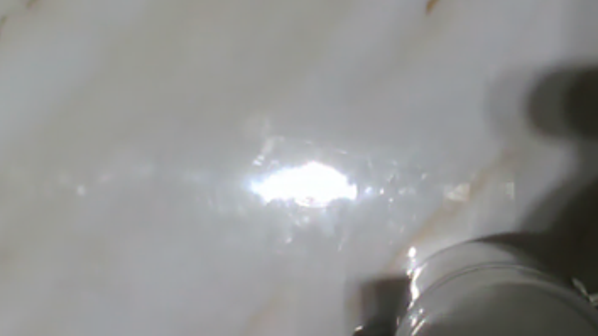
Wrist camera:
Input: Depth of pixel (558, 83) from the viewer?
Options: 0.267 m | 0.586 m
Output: 0.267 m
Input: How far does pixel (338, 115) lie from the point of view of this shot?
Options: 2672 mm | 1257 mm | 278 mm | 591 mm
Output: 278 mm
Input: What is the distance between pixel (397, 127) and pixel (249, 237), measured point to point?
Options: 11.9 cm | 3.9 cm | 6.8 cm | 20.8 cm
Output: 6.8 cm
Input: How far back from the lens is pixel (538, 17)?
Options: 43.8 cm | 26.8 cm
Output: 26.8 cm
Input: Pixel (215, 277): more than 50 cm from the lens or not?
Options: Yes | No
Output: No
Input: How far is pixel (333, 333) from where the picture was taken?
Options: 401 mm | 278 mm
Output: 278 mm
